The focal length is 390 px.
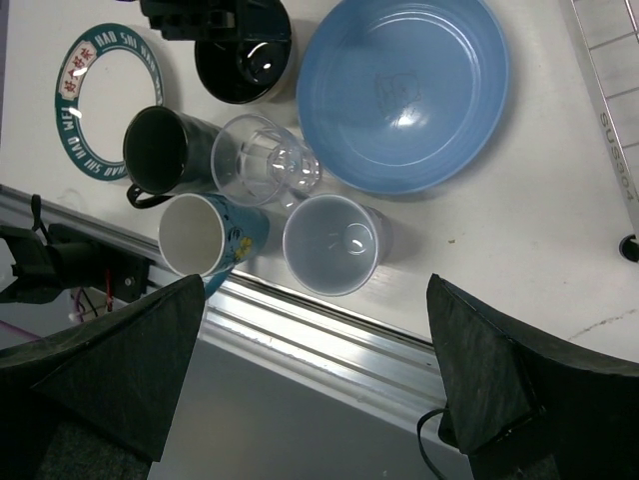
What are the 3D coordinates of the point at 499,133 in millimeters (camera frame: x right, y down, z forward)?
(157, -96, 356)

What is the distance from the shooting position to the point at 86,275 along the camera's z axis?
52.4 cm

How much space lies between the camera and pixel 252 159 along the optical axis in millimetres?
404

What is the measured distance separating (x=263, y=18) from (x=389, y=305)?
287 millimetres

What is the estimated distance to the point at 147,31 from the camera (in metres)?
0.502

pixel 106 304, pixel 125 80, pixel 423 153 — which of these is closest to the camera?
pixel 423 153

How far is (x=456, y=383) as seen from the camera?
11.4cm

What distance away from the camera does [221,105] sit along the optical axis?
470 millimetres

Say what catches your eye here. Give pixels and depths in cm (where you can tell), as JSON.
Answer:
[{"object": "clear glass", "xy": [262, 161]}, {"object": "aluminium rail", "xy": [329, 340], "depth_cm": 43.6}, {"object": "rack leg", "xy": [629, 248]}, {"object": "large light-blue plate", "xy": [399, 91], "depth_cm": 38.4}]

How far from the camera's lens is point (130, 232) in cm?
54.4

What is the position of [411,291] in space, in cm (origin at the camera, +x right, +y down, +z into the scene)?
(8.6, 5.4, 39.9)

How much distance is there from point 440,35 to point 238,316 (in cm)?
37.6

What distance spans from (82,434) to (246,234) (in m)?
0.316

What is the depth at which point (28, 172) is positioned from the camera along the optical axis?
2.036 feet

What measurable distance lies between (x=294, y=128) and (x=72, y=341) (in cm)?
38.0

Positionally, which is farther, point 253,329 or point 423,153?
point 253,329

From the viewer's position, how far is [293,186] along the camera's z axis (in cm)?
38.9

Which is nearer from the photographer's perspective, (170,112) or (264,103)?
(170,112)
